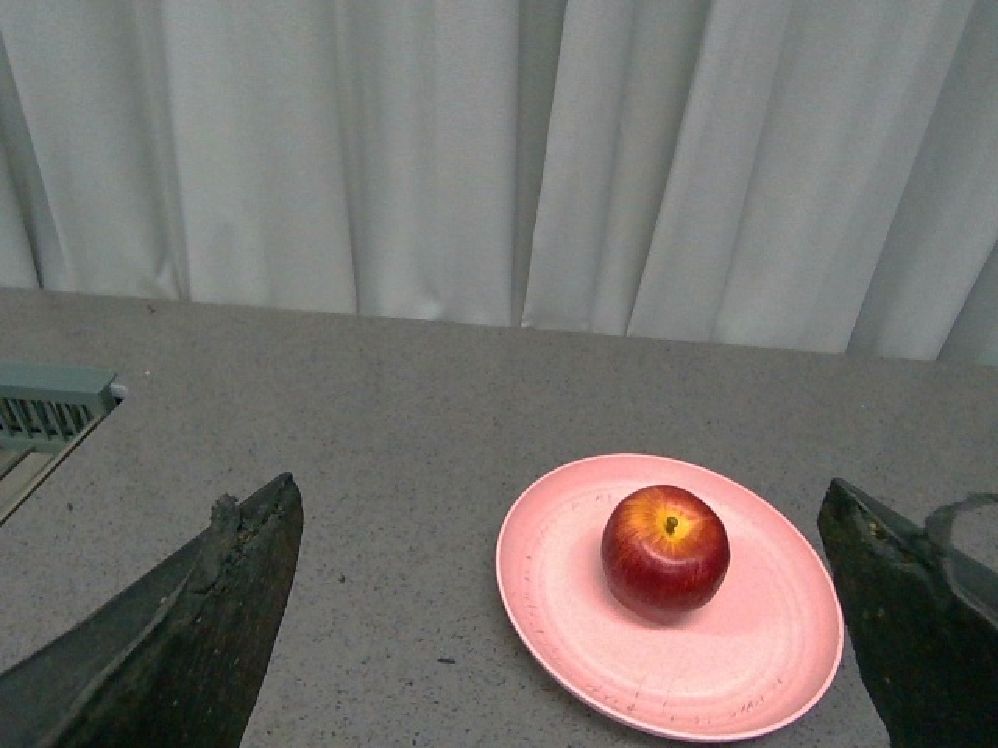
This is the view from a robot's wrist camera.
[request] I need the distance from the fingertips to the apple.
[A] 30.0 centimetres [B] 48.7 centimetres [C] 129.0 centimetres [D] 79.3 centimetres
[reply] A
